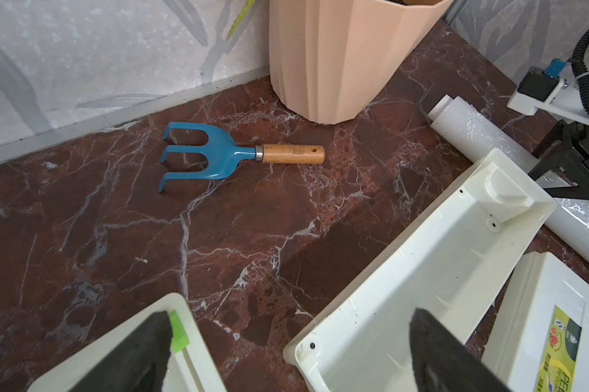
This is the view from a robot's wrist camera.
The wooden handle: nearer than 39cm to the end effector's fingertips? Answer: Yep.
Am I, at my fingertips, closer than 10cm to the beige plant pot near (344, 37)? Answer: Nope.
Tell me how much farther the gripper must advance to line up with the blue garden fork. Tell me briefly. Answer: Roughly 23.7cm ahead of the tips.
distance left right from fingers to the blue garden fork? Answer in a sentence. Answer: It comes to 7.8cm to the left.
